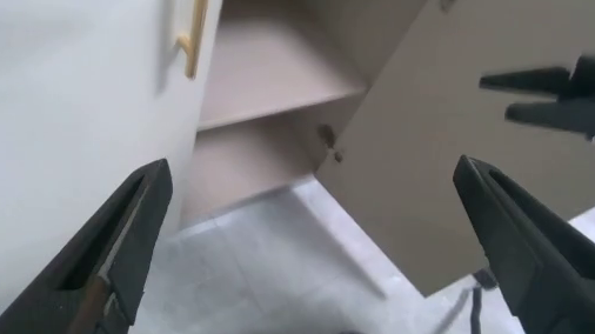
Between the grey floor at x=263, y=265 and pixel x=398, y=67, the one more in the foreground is pixel x=398, y=67.
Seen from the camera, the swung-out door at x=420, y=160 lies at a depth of seventy-seven centimetres.
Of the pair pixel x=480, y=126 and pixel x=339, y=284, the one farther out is pixel x=339, y=284.
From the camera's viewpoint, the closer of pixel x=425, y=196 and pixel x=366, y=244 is pixel x=425, y=196.
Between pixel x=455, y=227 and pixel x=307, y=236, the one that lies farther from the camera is pixel x=307, y=236.
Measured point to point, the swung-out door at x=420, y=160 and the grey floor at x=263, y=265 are forty-four centimetres apart.
